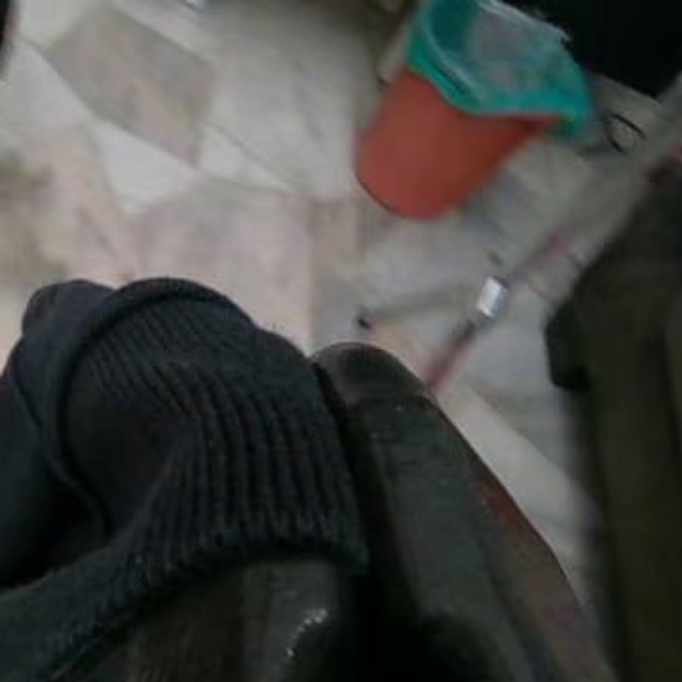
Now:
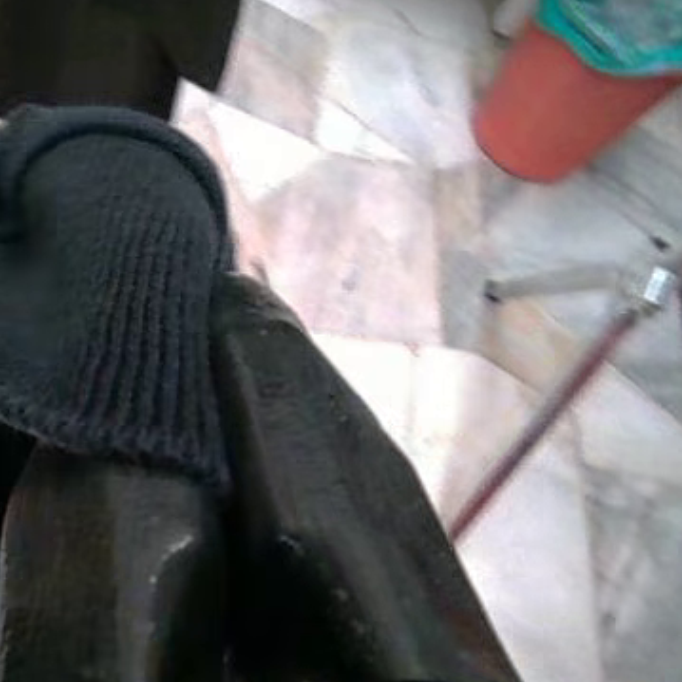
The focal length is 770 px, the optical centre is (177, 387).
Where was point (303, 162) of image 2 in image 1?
[183, 184]
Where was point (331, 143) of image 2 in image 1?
[213, 168]
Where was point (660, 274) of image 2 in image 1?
[493, 286]
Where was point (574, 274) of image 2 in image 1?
[431, 297]
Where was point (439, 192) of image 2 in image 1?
[318, 222]
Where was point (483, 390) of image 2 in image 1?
hidden
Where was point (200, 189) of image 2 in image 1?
on the gripper
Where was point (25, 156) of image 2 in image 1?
on the gripper
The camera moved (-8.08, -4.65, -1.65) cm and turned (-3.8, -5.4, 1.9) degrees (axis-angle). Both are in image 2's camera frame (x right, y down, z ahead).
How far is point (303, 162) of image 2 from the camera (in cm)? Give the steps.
Match in image 1: (183, 184)
Lens distortion: small
With the camera's turn undone = (183, 184) rotated by (3.8, 5.4, -1.9) degrees = (249, 126)
Disparity in x = 249 − 303 = -54 px
Pixels from centre = 249 − 177 = 72 px
Depth = (focal length × move right − pixels from centre × move ahead) / disparity = (770 × (-8.08) − 72 × (-1.65)) / (-54) = (-6221.6 − (-118.8)) / (-54) = -6102.8 / (-54) = 113.0 cm
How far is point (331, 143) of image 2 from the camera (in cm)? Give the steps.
Match in image 1: (213, 168)
Lens distortion: small
With the camera's turn undone = (213, 168) rotated by (3.8, 5.4, -1.9) degrees = (279, 107)
Disparity in x = 279 − 331 = -52 px
Pixels from centre = 279 − 177 = 102 px
Depth = (focal length × move right − pixels from centre × move ahead) / disparity = (770 × (-8.08) − 102 × (-1.65)) / (-52) = (-6221.6 − (-168.3)) / (-52) = -6053.3 / (-52) = 116.4 cm
